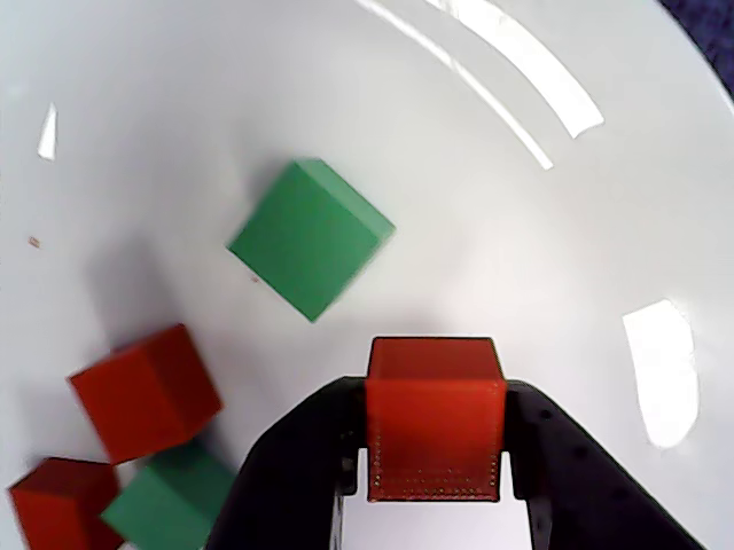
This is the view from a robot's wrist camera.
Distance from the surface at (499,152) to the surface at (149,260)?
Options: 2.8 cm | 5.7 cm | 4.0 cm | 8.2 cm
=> 8.2 cm
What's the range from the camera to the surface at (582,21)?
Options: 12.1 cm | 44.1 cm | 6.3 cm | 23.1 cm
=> 12.1 cm
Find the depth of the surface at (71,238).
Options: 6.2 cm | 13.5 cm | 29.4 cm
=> 13.5 cm
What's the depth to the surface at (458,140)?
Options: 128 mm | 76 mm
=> 128 mm
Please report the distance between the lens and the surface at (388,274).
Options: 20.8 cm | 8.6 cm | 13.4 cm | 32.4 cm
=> 13.4 cm
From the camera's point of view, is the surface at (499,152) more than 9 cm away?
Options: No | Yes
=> Yes
